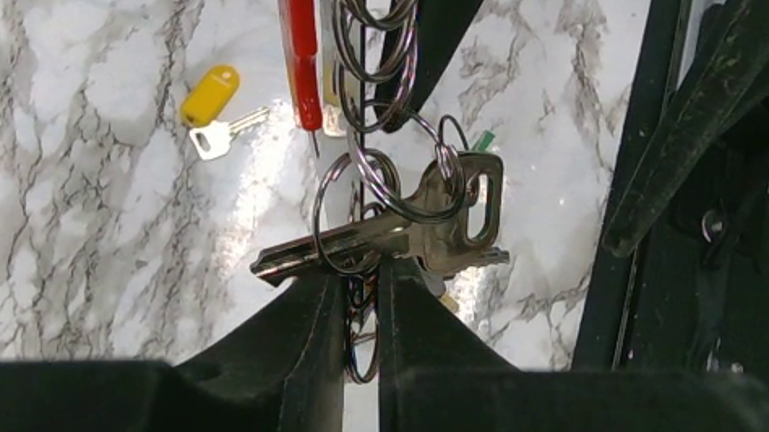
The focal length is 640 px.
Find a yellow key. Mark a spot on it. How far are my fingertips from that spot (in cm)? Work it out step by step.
Where the fingertips would meet: pixel (366, 252), depth ≈ 14.9 cm
Yellow key: pixel (218, 86), depth ≈ 41.3 cm
Ahead = object depth − fingertip depth = 41.3 − 14.9 = 26.4 cm
Right of the fingertips ≈ -10.8 cm
Down from the fingertips ≈ -7.4 cm
Straight-line distance = √(ahead² + right² + down²) = √(26.4² + (-10.8)² + (-7.4)²) = 29.5 cm
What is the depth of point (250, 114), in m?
0.42
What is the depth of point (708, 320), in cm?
43.8
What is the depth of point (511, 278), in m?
0.42
